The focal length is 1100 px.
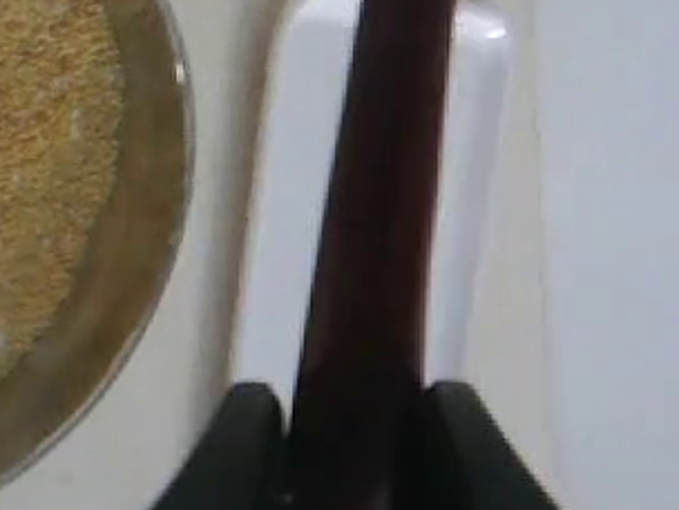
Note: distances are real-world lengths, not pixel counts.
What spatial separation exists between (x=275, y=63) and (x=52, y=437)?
17.5 centimetres

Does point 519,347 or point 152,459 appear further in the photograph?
point 519,347

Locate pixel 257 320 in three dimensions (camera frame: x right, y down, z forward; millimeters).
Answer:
(-32, 25, 430)

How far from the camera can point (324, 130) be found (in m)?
0.441

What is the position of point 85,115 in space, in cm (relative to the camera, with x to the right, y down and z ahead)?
(-6.2, -3.4, 27.0)

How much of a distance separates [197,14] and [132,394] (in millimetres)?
131

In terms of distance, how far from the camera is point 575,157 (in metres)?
0.614

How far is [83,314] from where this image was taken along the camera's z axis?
0.283 meters

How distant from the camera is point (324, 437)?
114mm

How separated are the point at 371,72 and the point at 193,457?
40mm

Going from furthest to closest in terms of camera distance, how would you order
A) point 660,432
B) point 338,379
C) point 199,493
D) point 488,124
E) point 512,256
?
point 660,432, point 512,256, point 488,124, point 338,379, point 199,493

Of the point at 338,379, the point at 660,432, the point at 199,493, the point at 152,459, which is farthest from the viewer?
the point at 660,432

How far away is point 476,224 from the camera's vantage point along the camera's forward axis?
1.857ft

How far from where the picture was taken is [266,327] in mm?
437

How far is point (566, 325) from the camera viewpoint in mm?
684

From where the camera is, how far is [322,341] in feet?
0.372

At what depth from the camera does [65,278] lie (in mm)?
283

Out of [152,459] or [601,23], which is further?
[601,23]

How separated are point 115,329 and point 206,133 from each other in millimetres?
122

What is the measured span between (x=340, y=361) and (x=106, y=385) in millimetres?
175

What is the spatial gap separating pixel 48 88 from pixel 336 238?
0.562ft

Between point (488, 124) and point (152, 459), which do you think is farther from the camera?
point (488, 124)

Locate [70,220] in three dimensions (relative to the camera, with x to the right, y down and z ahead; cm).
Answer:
(-6.8, -0.9, 27.8)
